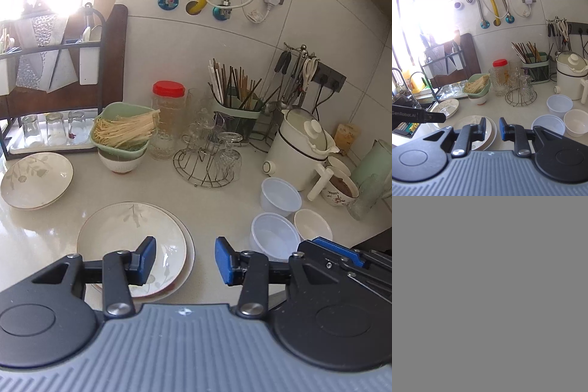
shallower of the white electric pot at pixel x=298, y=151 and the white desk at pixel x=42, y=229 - The white desk
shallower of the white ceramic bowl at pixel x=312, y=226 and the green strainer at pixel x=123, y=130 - The green strainer
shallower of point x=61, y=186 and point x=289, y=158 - Point x=61, y=186
